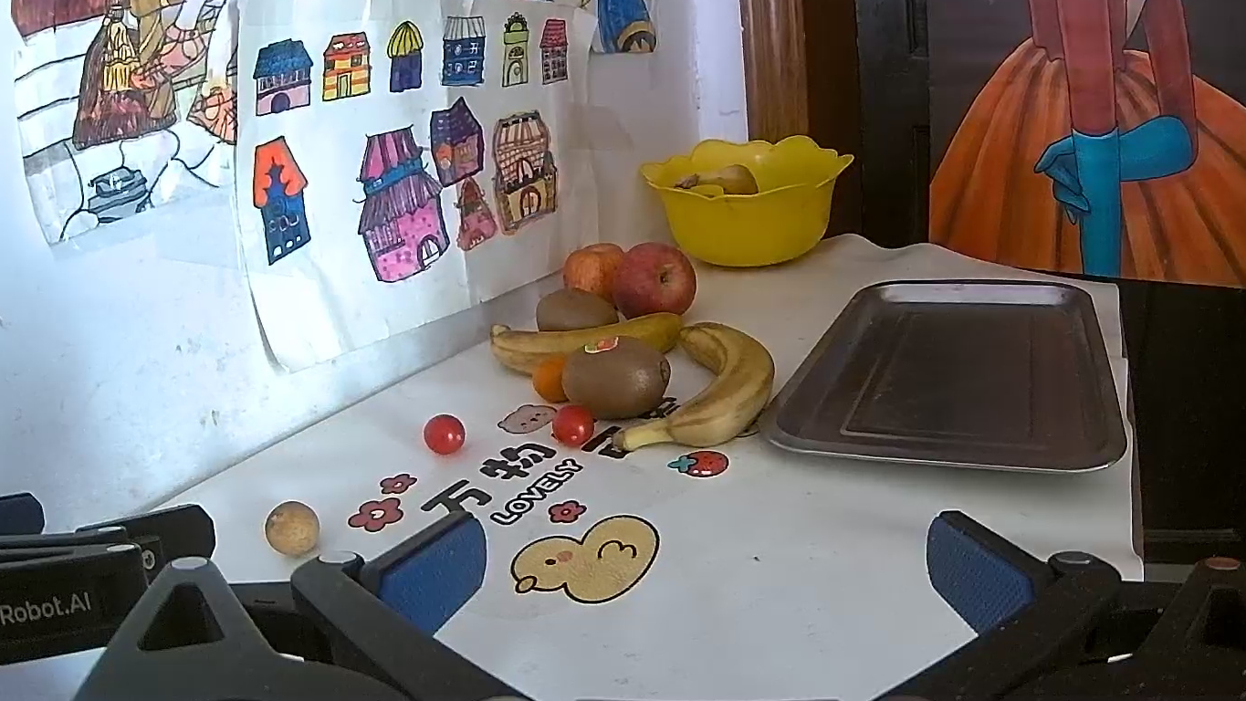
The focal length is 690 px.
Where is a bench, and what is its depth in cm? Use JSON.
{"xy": [790, 601], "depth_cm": 27.2}
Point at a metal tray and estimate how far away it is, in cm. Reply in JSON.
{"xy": [955, 378], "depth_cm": 44.6}
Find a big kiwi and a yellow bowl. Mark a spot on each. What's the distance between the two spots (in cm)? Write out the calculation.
Big kiwi: at (617, 378), depth: about 40.7 cm
Yellow bowl: at (745, 218), depth: about 65.7 cm
Offset across the image: about 17.3 cm
Depth offset = 65.7 - 40.7 = 25.0 cm
Straight-line distance = sqrt(offset across the image^2 + depth offset^2) = sqrt(17.3^2 + 25.0^2) = 30.4 cm
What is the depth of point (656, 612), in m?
0.27
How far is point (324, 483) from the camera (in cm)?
36.4
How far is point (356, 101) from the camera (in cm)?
42.5
